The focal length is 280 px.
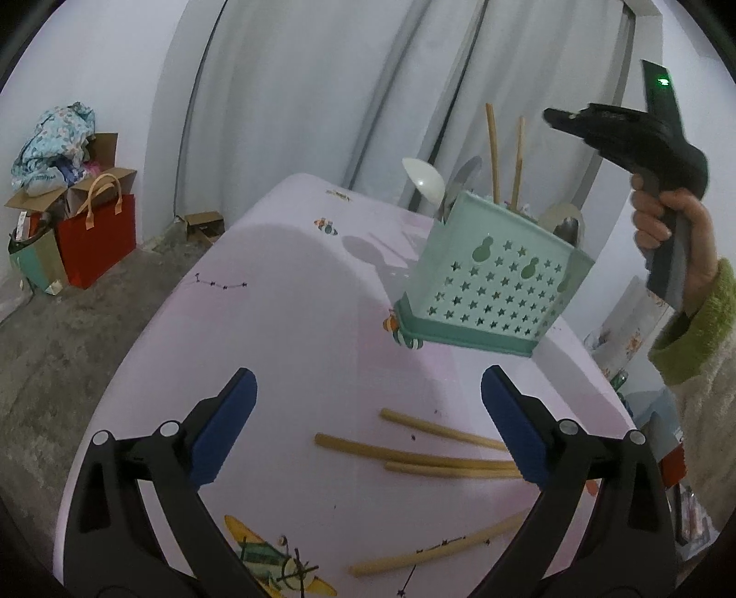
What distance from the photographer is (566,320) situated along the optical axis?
129.3cm

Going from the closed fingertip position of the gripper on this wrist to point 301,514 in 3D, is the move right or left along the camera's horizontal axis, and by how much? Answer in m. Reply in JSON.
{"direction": "left", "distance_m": 0.034}

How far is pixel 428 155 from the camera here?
41.78 inches

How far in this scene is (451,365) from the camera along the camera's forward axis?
24.5cm

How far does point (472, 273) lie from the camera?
0.232m

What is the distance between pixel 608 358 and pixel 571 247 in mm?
1640

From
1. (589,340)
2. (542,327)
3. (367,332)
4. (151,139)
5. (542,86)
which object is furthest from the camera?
(589,340)

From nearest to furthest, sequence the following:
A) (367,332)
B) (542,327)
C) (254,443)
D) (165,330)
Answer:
(254,443) < (165,330) < (367,332) < (542,327)

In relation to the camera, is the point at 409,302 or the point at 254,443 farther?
the point at 409,302

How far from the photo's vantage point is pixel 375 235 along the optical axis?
45.0cm

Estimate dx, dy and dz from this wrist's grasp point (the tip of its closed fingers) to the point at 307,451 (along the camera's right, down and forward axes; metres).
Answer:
(-0.035, 0.055, 0.008)

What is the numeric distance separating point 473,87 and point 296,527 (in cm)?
128.0

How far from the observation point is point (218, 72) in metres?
0.780

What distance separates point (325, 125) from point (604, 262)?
1475mm

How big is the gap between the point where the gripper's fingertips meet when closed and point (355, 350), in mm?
93

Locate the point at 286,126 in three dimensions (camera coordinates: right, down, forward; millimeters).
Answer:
(-317, -628, 904)

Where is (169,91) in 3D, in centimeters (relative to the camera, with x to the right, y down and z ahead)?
(-75.7, -75.7, 64.9)

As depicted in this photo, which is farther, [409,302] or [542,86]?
[542,86]

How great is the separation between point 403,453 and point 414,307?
5.24 inches

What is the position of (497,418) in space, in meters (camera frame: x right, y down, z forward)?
(0.045, 0.045, 0.086)

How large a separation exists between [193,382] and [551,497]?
183mm

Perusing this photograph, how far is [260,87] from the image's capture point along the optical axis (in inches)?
31.75

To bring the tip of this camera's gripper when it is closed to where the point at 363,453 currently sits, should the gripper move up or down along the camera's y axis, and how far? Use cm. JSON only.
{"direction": "down", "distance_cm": 6.1}

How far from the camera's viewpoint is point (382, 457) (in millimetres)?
149

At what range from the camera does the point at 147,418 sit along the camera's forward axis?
110 millimetres

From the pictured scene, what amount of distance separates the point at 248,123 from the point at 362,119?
1.467 feet

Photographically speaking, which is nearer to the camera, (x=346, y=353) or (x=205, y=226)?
(x=346, y=353)
